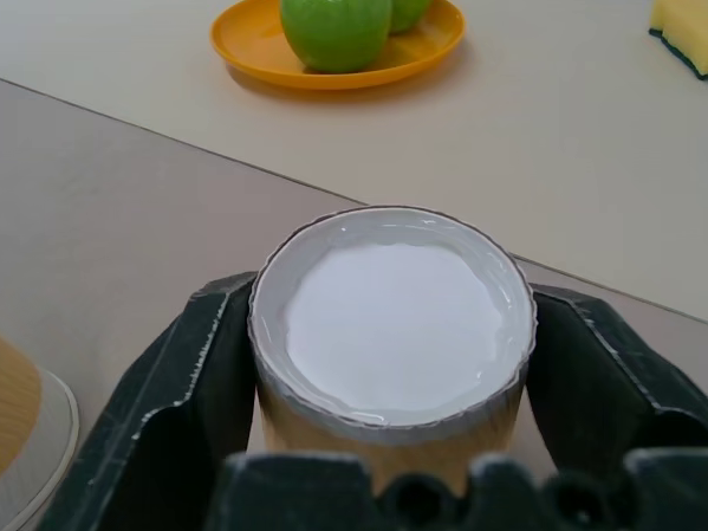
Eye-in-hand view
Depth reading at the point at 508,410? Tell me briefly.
Approximately 7.9 centimeters.
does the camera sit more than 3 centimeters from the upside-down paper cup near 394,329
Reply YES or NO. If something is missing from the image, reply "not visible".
YES.
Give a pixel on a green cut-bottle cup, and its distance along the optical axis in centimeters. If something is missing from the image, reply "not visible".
not visible
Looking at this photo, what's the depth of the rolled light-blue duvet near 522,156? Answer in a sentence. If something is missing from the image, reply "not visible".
not visible
